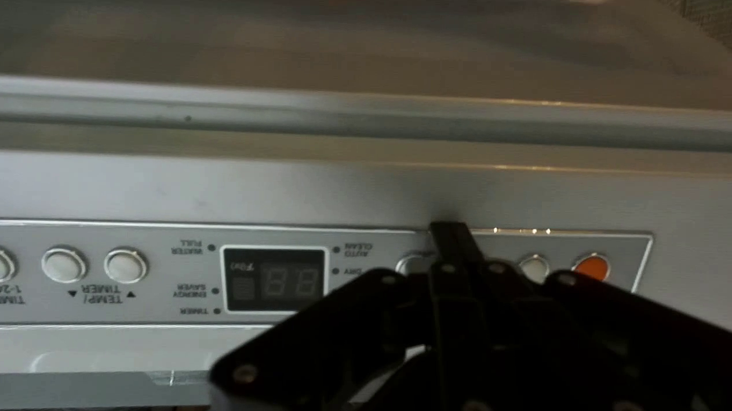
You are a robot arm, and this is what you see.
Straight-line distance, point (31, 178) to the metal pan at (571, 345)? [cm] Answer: not visible
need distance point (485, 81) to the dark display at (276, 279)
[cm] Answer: 11.8 centimeters
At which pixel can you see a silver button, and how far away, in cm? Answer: (411, 263), 17.6 centimeters
